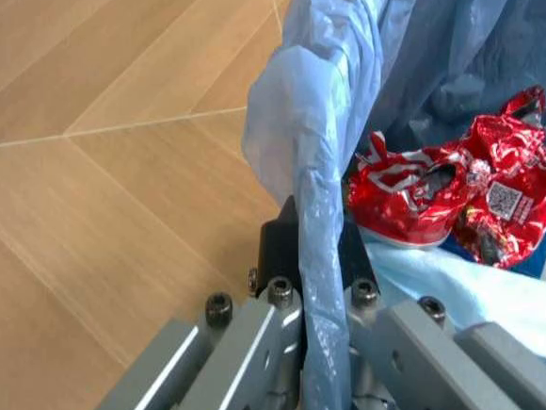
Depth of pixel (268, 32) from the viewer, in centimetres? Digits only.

67.2

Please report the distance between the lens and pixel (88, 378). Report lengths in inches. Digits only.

15.0

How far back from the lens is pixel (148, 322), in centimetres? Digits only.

40.7

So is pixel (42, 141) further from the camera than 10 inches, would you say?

yes

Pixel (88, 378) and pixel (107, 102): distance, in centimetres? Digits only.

37.0

